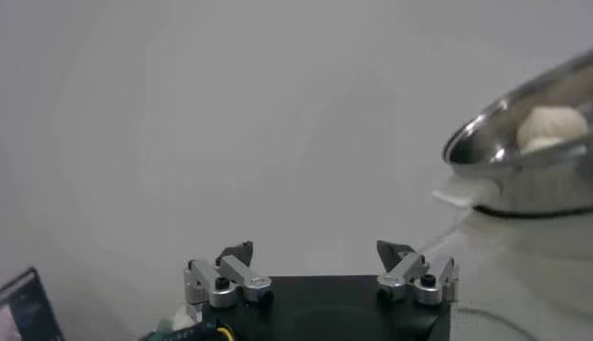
Q1. Does the spot at (x=218, y=222) sit beyond the 1 meter mark from the camera? Return a boolean.
A1. False

Q2. How much distance lies between the spot at (x=218, y=222) and the spot at (x=435, y=300), point to point? A rough figure will do.
A2. Around 0.59 meters, point to point.

Q3. How far apart are the spot at (x=250, y=236) and the spot at (x=59, y=80) in real space, point to point? A rough figure will do.
A3. ~0.53 meters

Q4. Which is closest to the camera between the spot at (x=59, y=80) and the spot at (x=435, y=300)?
A4. Pretty sure it's the spot at (x=435, y=300).

